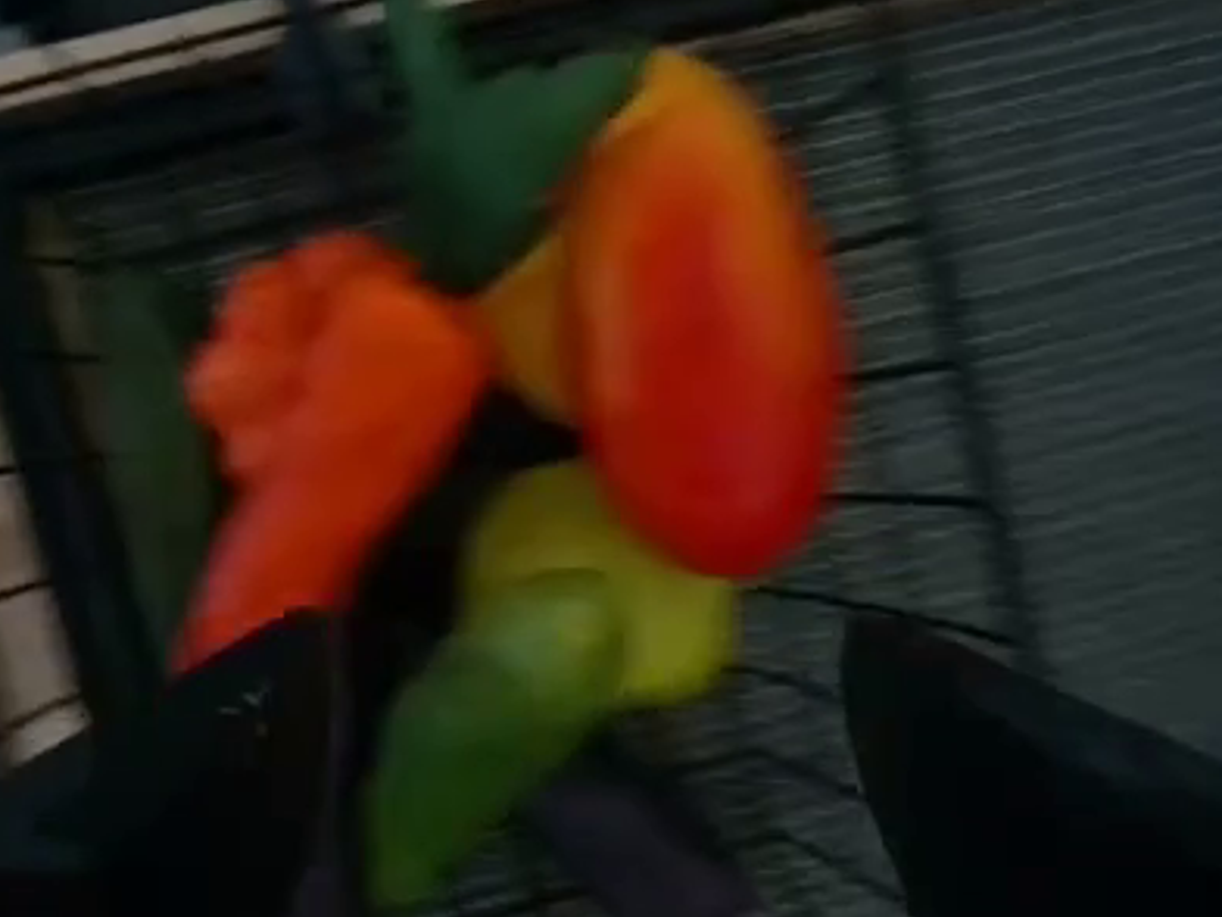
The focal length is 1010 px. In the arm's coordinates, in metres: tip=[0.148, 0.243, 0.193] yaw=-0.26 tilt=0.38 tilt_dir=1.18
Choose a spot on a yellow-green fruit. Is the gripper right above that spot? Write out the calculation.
Yellow-green fruit: pixel (649, 594)
Where the gripper would land: (534, 587)
Gap right in the picture ≈ 0.029 m
Gap up in the picture ≈ -0.004 m
Picture right, in the arm's axes = (cos(yaw), sin(yaw)) = (cos(-0.26), sin(-0.26)) = (0.966, -0.257)
Picture up, in the arm's axes = (-sin(yaw), cos(yaw)) = (0.257, 0.966)
Move = gap right × picture right + gap up × picture up = 0.029 × (0.966, -0.257) + (-0.004) × (0.257, 0.966) = (0.027, -0.011) m
Goal = tip + move = (0.148, 0.243) + (0.027, -0.011) = (0.175, 0.232) m
Distance to move = √(0.027² + (-0.011)²) = 0.029 m
Lined up (within 0.02 m)? 0.029 ≥ 0.02, so no
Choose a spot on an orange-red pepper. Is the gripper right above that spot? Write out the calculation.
Orange-red pepper: pixel (303, 453)
Where the gripper would land: (534, 587)
Gap right in the picture ≈ -0.051 m
Gap up in the picture ≈ 0.029 m
Picture right, in the arm's axes = (cos(yaw), sin(yaw)) = (cos(-0.26), sin(-0.26)) = (0.966, -0.257)
Picture up, in the arm's axes = (-sin(yaw), cos(yaw)) = (0.257, 0.966)
Move = gap right × picture right + gap up × picture up = -0.051 × (0.966, -0.257) + 0.029 × (0.257, 0.966) = (-0.042, 0.041) m
Goal = tip + move = (0.148, 0.243) + (-0.042, 0.041) = (0.106, 0.284) m
Distance to move = √((-0.042)² + 0.041²) = 0.059 m
Lined up (within 0.02 m)? 0.059 ≥ 0.02, so no
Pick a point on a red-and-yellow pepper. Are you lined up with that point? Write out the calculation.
Red-and-yellow pepper: pixel (712, 325)
Where the gripper would land: (534, 587)
Gap right in the picture ≈ 0.033 m
Gap up in the picture ≈ 0.053 m
Picture right, in the arm's axes = (cos(yaw), sin(yaw)) = (cos(-0.26), sin(-0.26)) = (0.966, -0.257)
Picture up, in the arm's axes = (-sin(yaw), cos(yaw)) = (0.257, 0.966)
Move = gap right × picture right + gap up × picture up = 0.033 × (0.966, -0.257) + 0.053 × (0.257, 0.966) = (0.045, 0.043) m
Goal = tip + move = (0.148, 0.243) + (0.045, 0.043) = (0.193, 0.286) m
Distance to move = √(0.045² + 0.043²) = 0.062 m
Lined up (within 0.02 m)? 0.062 ≥ 0.02, so no
